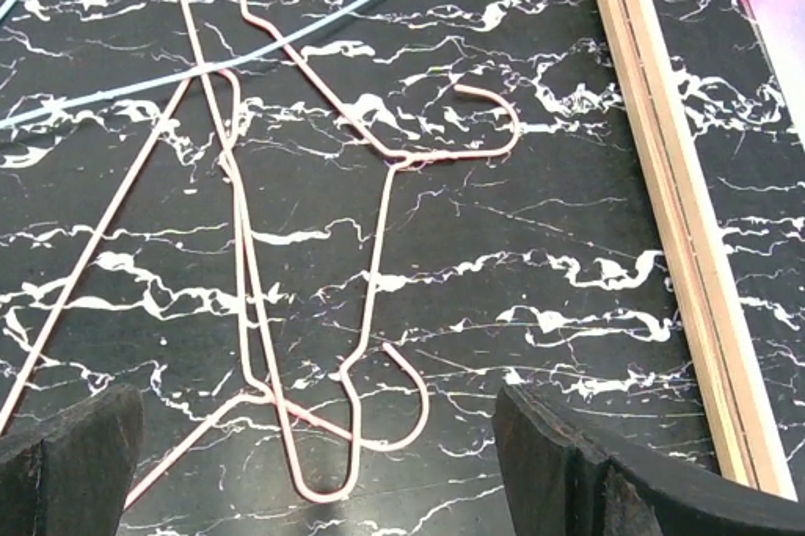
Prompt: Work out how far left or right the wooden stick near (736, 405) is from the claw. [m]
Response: Roughly 0.240 m to the right.

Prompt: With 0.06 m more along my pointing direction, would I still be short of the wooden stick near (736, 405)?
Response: Yes

